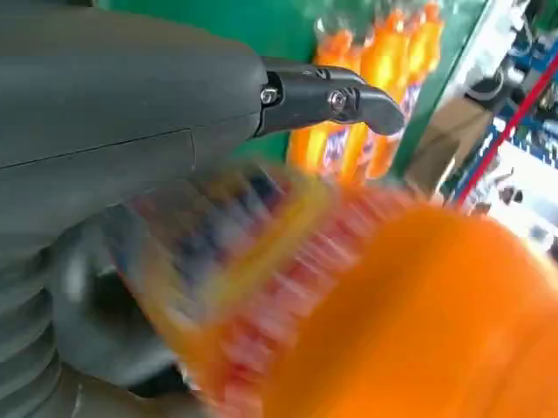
Of the spot at (241, 31) and the spot at (293, 147), the more distant from the viewpoint is the spot at (293, 147).
The distance from the camera to the spot at (308, 151) is 0.450 m.
Measured from the camera, the spot at (389, 143) is 0.593 m away.
